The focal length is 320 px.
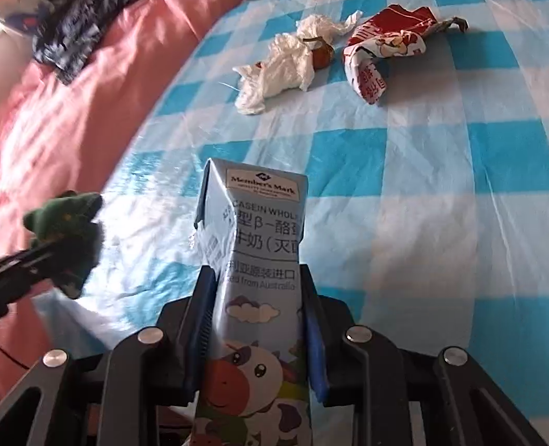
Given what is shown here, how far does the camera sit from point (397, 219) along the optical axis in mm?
166

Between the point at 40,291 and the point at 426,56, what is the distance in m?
0.447

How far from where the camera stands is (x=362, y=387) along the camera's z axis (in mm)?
68

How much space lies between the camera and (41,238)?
6.23 inches

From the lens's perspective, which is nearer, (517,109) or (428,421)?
(428,421)

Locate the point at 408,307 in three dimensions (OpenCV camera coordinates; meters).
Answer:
(0.064, 0.041, 0.140)

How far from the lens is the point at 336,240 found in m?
0.177

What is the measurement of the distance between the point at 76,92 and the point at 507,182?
62.1 centimetres

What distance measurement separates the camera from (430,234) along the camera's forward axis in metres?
0.152

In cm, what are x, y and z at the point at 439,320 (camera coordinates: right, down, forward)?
(7.7, 4.6, 13.0)

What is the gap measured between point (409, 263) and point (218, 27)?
45.6 centimetres

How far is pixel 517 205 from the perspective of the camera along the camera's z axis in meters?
0.133

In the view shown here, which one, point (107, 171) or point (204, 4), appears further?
point (204, 4)

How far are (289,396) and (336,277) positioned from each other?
9.3cm

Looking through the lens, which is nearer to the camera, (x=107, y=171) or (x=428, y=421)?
(x=428, y=421)

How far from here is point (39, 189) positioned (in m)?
0.335

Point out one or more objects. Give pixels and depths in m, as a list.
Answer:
- light blue milk carton [255, 265]: 0.104 m
- toy [67, 227]: 0.165 m

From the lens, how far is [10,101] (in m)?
0.916
